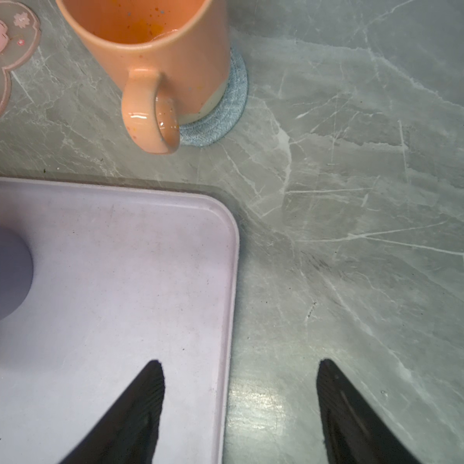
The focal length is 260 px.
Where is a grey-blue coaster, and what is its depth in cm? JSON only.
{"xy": [206, 131], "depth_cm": 22.1}
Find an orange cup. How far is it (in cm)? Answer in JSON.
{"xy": [159, 44], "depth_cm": 13.0}
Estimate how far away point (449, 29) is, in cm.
22.7
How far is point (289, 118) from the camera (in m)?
0.23
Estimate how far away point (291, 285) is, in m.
0.21
